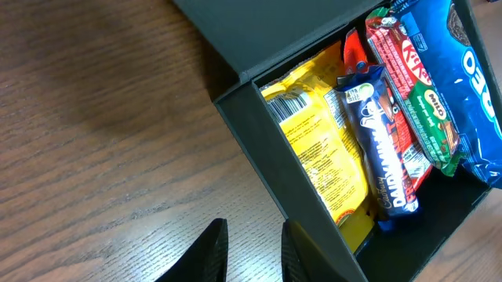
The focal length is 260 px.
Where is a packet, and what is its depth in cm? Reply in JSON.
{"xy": [300, 96], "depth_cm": 18.9}
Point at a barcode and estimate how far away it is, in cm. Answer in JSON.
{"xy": [283, 106], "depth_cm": 18.5}
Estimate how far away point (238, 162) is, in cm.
21.8
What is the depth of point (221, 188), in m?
0.213
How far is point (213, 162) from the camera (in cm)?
21.1
